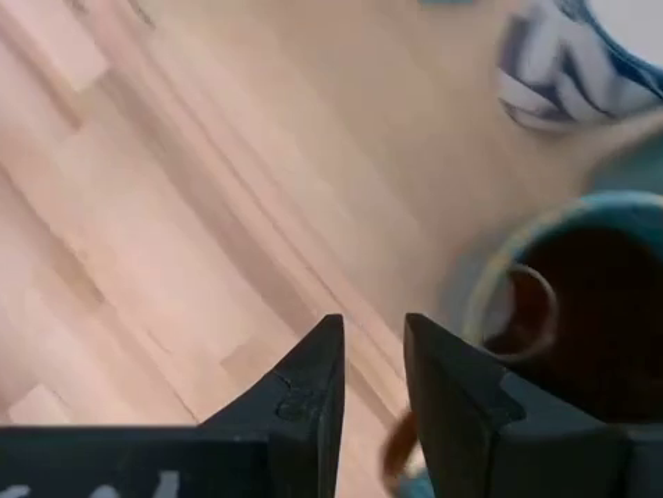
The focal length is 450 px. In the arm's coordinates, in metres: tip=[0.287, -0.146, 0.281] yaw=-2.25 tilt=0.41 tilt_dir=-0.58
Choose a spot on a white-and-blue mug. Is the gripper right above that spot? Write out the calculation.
White-and-blue mug: at (617, 56)
Going straight down, the gripper lands at: (366, 298)
Gap right in the picture ≈ 0.132 m
Gap up in the picture ≈ 0.127 m
Picture right, in the arm's axes = (cos(yaw), sin(yaw)) = (cos(-2.25), sin(-2.25)) = (-0.628, -0.778)
Picture up, in the arm's axes = (-sin(yaw), cos(yaw)) = (0.778, -0.628)
Move = gap right × picture right + gap up × picture up = 0.132 × (-0.628, -0.778) + 0.127 × (0.778, -0.628) = (0.016, -0.182) m
New position = tip + move = (0.287, -0.146) + (0.016, -0.182) = (0.303, -0.328) m
Length of the move = √(0.016² + (-0.182)²) = 0.183 m
Lined up (within 0.02 m)? 0.183 ≥ 0.02, so no
